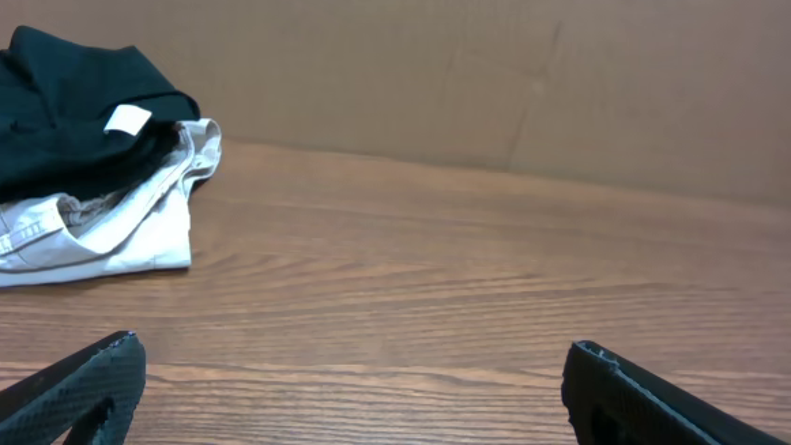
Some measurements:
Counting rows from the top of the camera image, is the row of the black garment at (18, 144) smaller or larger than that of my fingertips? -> smaller
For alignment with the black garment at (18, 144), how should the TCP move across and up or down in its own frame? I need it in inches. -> 8.8 to the left, 0.8 down
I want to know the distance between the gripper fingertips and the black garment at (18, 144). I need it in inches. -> 11.9
